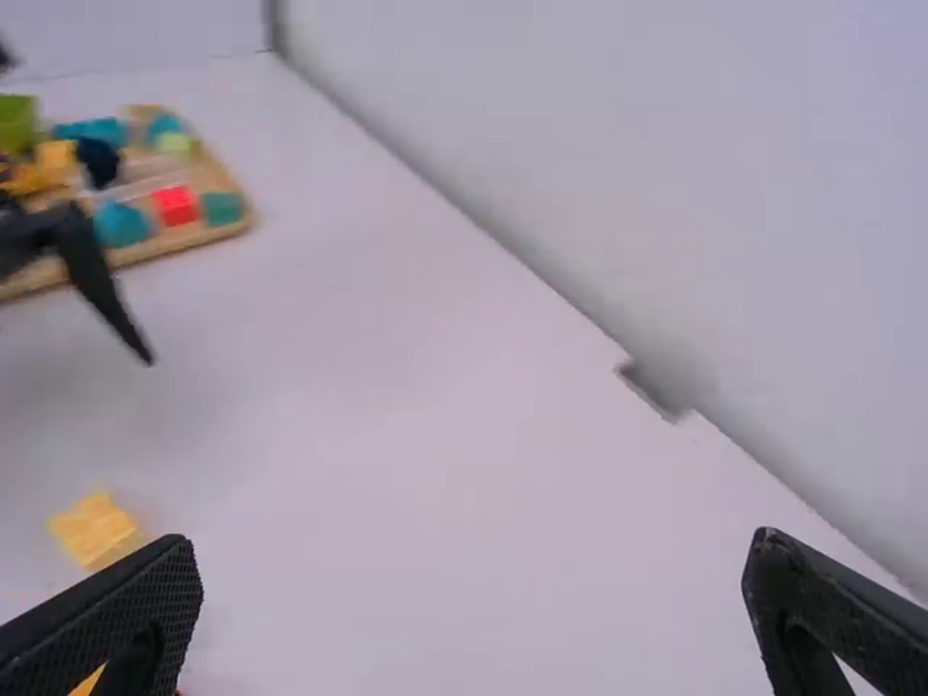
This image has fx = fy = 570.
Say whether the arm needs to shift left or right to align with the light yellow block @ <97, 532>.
left

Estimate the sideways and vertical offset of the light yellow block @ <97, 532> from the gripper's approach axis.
8.3 inches to the left; 6.2 inches down

